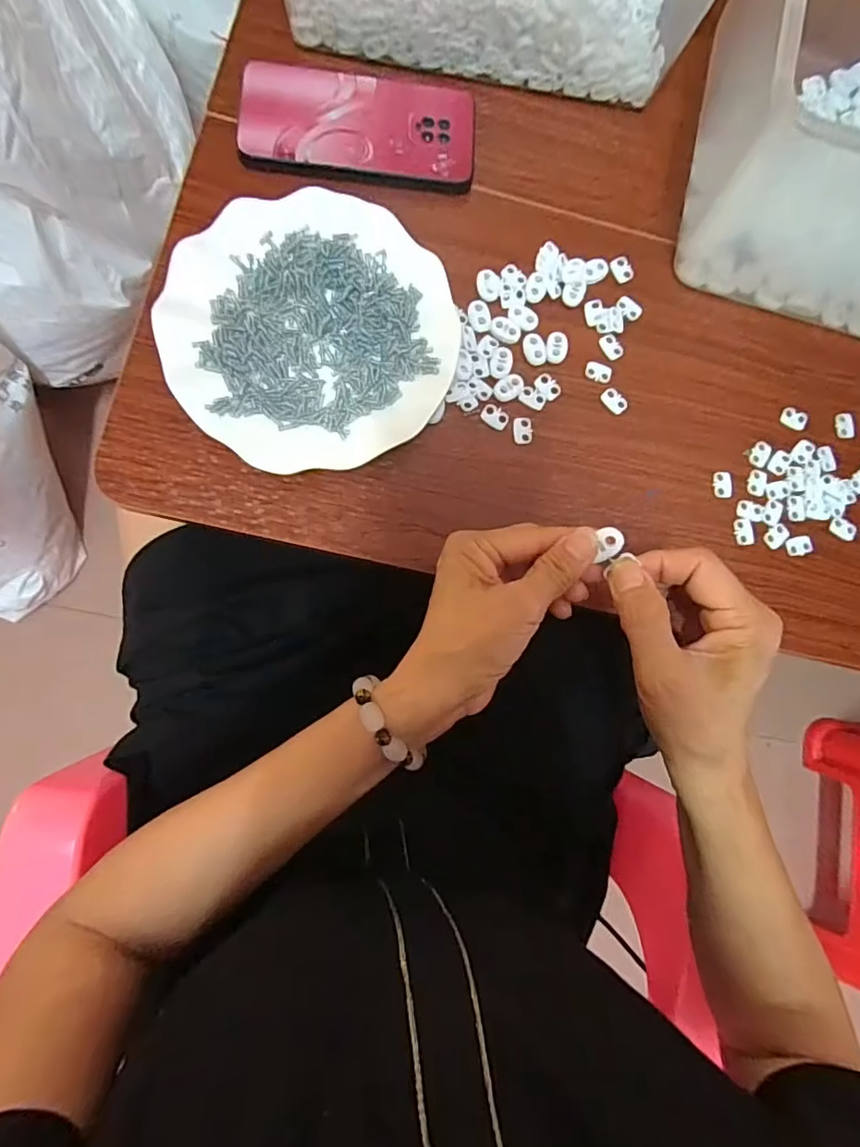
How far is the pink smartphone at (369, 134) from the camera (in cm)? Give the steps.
Opposite edges: (238, 108), (474, 142)
Physical span across the view ≈ 17.0 cm
Apparent span = √((474 − 238)² + (142 − 108)²) = 238 px
Focal length ≈ 540 px
Depth = focal length × physical span / apparent span = 540 × 17.0 / 238 = 38.6 cm
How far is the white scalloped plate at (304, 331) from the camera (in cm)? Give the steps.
Opposite edges: (151, 331), (460, 331)
Physical span across the view ≈ 20.3 cm
Apparent span = 460 − 151 = 309 px
Depth = focal length × physical span / apparent span = 540 × 20.3 / 309 = 35.5 cm
